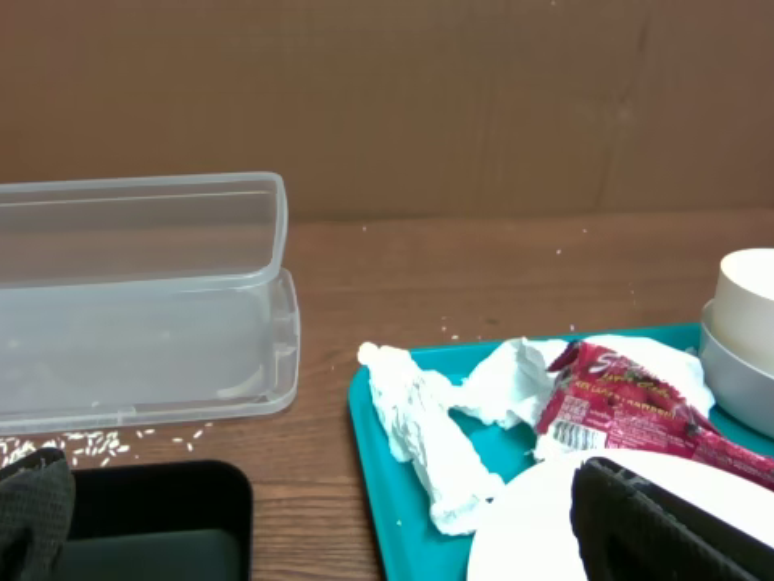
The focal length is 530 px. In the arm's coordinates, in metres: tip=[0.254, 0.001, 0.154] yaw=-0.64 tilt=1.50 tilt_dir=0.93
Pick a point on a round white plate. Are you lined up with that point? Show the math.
Round white plate: pixel (526, 546)
Going straight down, the gripper lands: below the picture
Gap right in the picture: about 0.094 m
Gap up in the picture: about 0.087 m
Picture right, in the arm's axes = (cos(yaw), sin(yaw)) = (cos(-0.64), sin(-0.64)) = (0.802, -0.597)
Picture up, in the arm's axes = (-sin(yaw), cos(yaw)) = (0.597, 0.802)
Move = gap right * picture right + gap up * picture up = 0.094 * (0.802, -0.597) + 0.087 * (0.597, 0.802) = (0.127, 0.014) m
Goal = tip + move = (0.254, 0.001) + (0.127, 0.014) = (0.381, 0.015) m
Length of the move = sqrt(0.127^2 + 0.014^2) = 0.128 m
Lined up (within 0.02 m)? 0.128 >= 0.02, so no
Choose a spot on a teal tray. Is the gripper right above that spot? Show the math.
Teal tray: pixel (423, 554)
Going straight down, the gripper lands: below the picture
Gap right in the picture: about 0.046 m
Gap up in the picture: about 0.090 m
Picture right, in the arm's axes = (cos(yaw), sin(yaw)) = (cos(-0.64), sin(-0.64)) = (0.802, -0.597)
Picture up, in the arm's axes = (-sin(yaw), cos(yaw)) = (0.597, 0.802)
Move = gap right * picture right + gap up * picture up = 0.046 * (0.802, -0.597) + 0.090 * (0.597, 0.802) = (0.091, 0.045) m
Goal = tip + move = (0.254, 0.001) + (0.091, 0.045) = (0.345, 0.046) m
Length of the move = sqrt(0.091^2 + 0.045^2) = 0.102 m
Lined up (within 0.02 m)? 0.102 >= 0.02, so no
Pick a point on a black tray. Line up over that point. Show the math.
Black tray: pixel (160, 514)
Going straight down, the gripper lands: below the picture
Gap right in the picture: about -0.085 m
Gap up in the picture: about 0.106 m
Picture right, in the arm's axes = (cos(yaw), sin(yaw)) = (cos(-0.64), sin(-0.64)) = (0.802, -0.597)
Picture up, in the arm's axes = (-sin(yaw), cos(yaw)) = (0.597, 0.802)
Move = gap right * picture right + gap up * picture up = -0.085 * (0.802, -0.597) + 0.106 * (0.597, 0.802) = (-0.005, 0.136) m
Goal = tip + move = (0.254, 0.001) + (-0.005, 0.136) = (0.249, 0.137) m
Length of the move = sqrt((-0.005)^2 + 0.136^2) = 0.136 m
Lined up before moving (within 0.02 m)? 0.136 >= 0.02, so no
